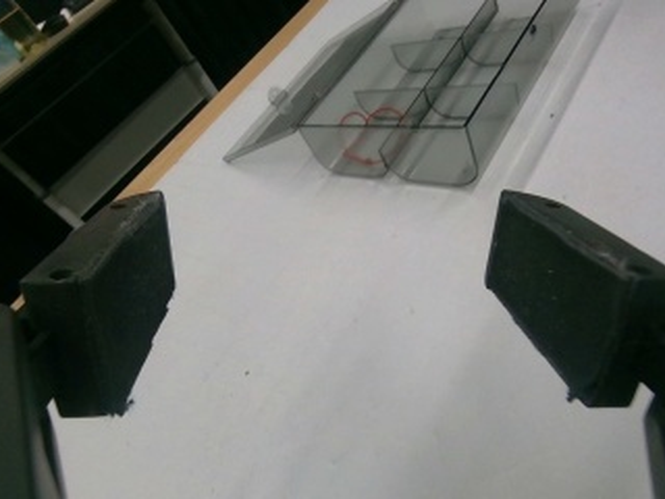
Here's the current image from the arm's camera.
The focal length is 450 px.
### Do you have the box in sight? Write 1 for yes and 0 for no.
1

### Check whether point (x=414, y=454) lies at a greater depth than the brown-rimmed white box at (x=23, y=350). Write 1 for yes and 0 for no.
I don't see a brown-rimmed white box.

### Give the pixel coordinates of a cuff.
I can't see the cuff here.

